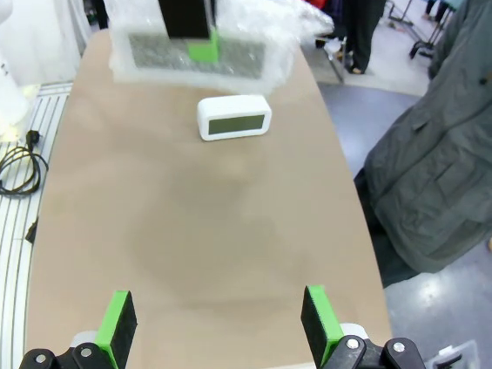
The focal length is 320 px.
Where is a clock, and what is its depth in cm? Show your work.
Position in the image: (235, 116)
Edge pixels: (197, 120), (271, 112)
Apparent size = sqrt((271 - 197)^2 + (120 - 112)^2) = 74 px
Physical size: about 14.0 cm
Distance = focal length * physical size / apparent size = 320 * 14.0 / 74 = 60.5 cm
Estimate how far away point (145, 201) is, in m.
0.542
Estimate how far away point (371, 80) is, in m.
2.198
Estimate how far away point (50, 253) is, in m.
0.484
